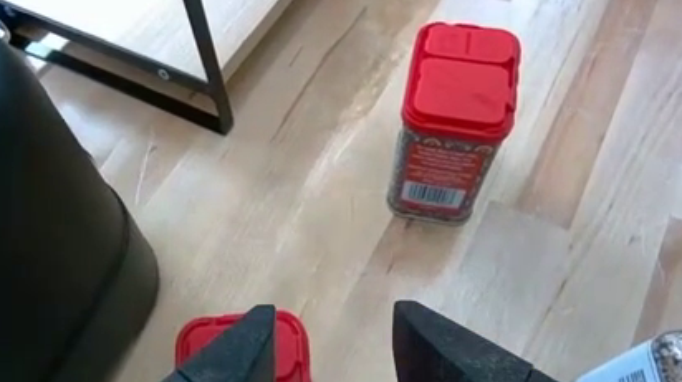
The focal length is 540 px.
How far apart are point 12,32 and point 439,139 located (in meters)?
0.324

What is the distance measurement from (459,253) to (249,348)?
23.5 centimetres

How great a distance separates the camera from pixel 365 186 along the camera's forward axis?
32.4 centimetres

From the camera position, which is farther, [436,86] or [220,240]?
[220,240]

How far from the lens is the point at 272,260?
297mm

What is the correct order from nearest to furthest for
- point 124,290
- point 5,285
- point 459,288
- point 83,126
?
point 5,285 → point 124,290 → point 459,288 → point 83,126

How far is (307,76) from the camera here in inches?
14.64

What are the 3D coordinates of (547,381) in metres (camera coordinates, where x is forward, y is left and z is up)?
(0.072, -0.027, -0.025)

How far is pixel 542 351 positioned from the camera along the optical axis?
0.273 meters

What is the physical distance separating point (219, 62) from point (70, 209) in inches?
6.11

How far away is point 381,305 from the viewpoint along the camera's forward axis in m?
0.284

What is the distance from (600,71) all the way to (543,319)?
180mm

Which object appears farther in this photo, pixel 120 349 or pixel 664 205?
pixel 664 205

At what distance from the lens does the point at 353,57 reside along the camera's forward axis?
38.1cm

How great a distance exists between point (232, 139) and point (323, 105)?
6.4 centimetres

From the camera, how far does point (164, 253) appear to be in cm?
29.8

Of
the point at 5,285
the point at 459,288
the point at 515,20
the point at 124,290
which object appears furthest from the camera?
the point at 515,20

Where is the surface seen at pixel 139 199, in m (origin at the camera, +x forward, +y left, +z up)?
(0.318, 0.123, -0.005)

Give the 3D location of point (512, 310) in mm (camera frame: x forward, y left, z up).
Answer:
(284, -88, -62)

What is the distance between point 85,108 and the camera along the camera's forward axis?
1.168ft

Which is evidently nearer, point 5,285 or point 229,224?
point 5,285

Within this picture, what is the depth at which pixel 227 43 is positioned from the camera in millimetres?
323

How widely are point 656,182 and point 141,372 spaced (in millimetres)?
305
